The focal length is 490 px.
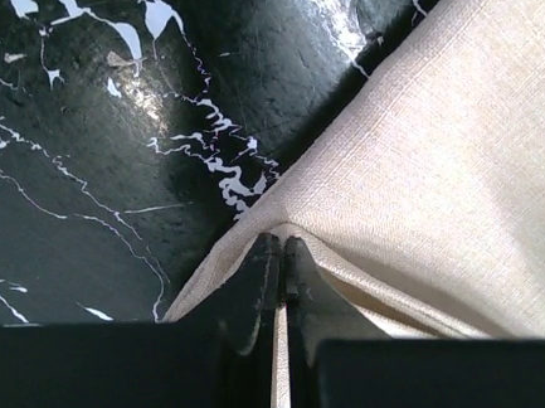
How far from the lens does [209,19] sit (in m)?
0.133

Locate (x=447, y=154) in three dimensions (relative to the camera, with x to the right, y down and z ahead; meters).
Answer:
(0.058, -0.016, 0.158)

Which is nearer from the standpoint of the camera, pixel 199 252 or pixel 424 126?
pixel 424 126

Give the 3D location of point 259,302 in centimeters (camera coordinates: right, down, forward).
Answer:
(-0.2, 1.9, 9.5)

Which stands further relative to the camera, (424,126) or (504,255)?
(504,255)

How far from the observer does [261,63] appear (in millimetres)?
140

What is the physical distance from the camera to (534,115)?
155 mm

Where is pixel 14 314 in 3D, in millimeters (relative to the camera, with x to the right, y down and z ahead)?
(-91, 39, 179)

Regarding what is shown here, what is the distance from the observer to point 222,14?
132 mm

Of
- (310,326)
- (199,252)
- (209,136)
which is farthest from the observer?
(199,252)

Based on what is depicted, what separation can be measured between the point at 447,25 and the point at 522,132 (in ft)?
0.164

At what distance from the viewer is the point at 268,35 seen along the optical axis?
13.6 cm

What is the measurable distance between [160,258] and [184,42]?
0.246 feet

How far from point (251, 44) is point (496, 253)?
0.392 feet

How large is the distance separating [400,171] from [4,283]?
0.139 metres

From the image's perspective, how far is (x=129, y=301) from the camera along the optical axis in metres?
0.181

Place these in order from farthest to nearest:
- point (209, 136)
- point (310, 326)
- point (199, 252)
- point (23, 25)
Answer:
point (199, 252), point (209, 136), point (23, 25), point (310, 326)

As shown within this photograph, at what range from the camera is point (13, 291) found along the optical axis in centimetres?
17.3

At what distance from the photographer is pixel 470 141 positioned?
6.20 inches

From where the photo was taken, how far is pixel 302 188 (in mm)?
154

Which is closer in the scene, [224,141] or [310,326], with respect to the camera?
[310,326]

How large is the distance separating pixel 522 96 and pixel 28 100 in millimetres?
149

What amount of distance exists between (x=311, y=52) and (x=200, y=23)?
32 mm
